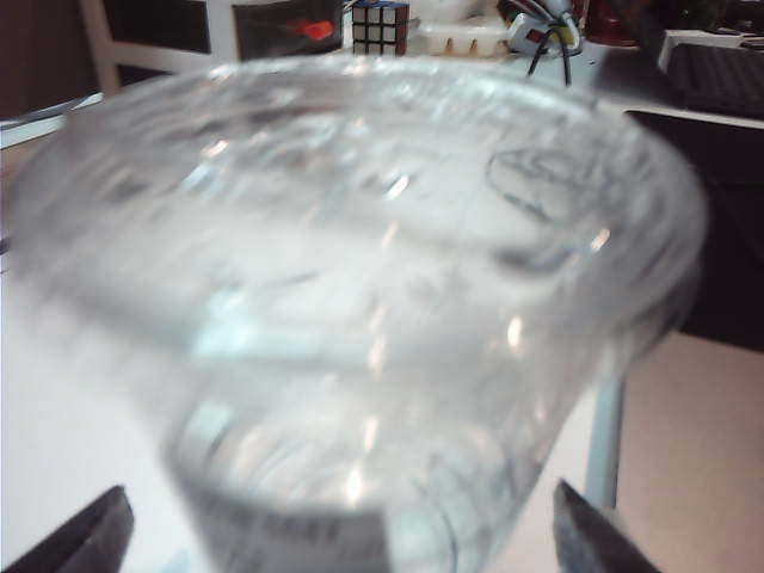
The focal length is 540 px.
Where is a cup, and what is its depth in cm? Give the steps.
Location: (359, 310)
Edges: (23, 313), (683, 313)
Size in pixels = 683 - 23 = 660 px
Real size ≈ 29.5 cm
Depth = focal length × real size / size in pixels = 540 × 29.5 / 660 = 24.1 cm
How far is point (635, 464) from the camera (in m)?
0.16
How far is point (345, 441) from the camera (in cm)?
19.0
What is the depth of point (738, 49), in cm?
74.7
